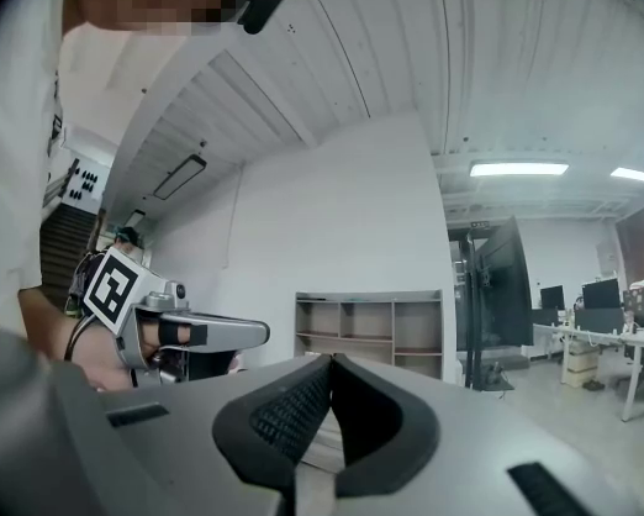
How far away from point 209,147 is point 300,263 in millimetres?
1773

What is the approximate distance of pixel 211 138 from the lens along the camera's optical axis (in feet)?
5.58

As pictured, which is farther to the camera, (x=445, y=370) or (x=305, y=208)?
(x=305, y=208)

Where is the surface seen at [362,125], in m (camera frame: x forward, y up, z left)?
(1.469, 1.213, -0.343)

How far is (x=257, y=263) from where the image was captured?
1611 mm

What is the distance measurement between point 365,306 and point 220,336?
1053 mm

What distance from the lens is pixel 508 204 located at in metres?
2.34

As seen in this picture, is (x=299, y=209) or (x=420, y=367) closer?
(x=420, y=367)

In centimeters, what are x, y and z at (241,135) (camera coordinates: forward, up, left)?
(172.2, 130.1, 87.6)

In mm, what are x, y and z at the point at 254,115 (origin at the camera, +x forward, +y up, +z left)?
(1504, 1358, 664)

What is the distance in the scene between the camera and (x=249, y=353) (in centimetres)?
144.8

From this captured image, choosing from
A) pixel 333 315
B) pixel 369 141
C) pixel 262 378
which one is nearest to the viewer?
pixel 262 378

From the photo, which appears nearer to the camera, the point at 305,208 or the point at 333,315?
the point at 333,315

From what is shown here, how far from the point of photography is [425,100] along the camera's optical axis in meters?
1.20

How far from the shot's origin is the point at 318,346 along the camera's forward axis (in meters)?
1.20

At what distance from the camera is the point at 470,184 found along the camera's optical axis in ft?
6.60

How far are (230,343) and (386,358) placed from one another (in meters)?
1.09

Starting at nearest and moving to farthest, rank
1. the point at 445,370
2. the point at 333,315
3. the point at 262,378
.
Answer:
the point at 262,378
the point at 445,370
the point at 333,315

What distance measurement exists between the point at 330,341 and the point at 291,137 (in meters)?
1.99

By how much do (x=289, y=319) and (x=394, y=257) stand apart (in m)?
0.87

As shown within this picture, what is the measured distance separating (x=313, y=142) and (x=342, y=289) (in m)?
1.38

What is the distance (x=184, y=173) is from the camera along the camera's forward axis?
5.507ft

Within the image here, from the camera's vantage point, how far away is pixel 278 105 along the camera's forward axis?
1.23 metres
